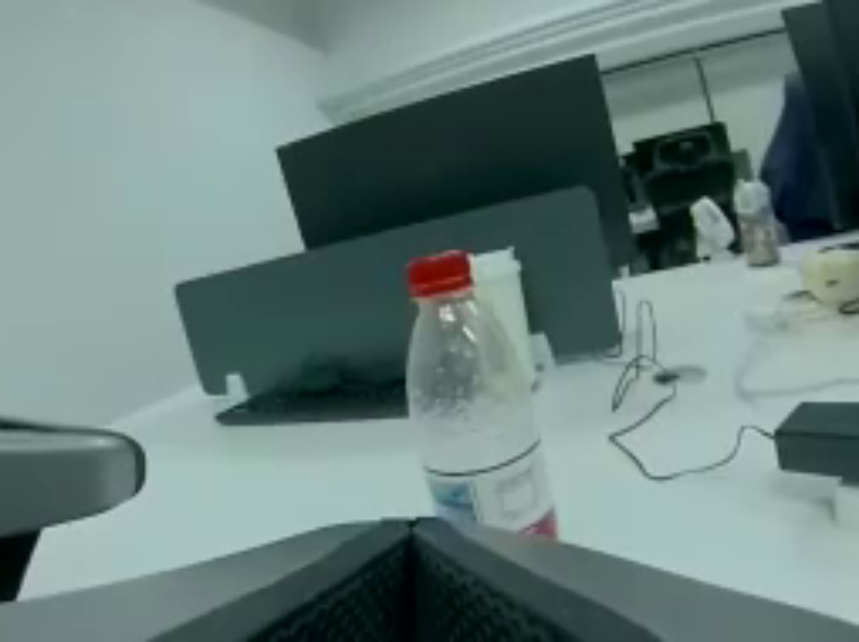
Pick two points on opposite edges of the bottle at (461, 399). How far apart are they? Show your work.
True size ≈ 6.1 cm
Opposite edges: (410, 409), (534, 387)
Size in pixels = √((534 - 410)² + (409 - 387)²) = 126 px
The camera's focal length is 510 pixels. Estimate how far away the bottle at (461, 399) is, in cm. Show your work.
Depth = focal length × true size / size in pixels = 510 × 6.1 / 126 = 24.7 cm
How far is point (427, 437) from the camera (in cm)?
24.3
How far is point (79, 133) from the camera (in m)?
1.69
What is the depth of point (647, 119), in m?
3.32
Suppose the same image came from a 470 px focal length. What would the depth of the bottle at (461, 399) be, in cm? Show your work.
Depth = focal length × true size / size in pixels = 470 × 6.1 / 126 = 22.8 cm
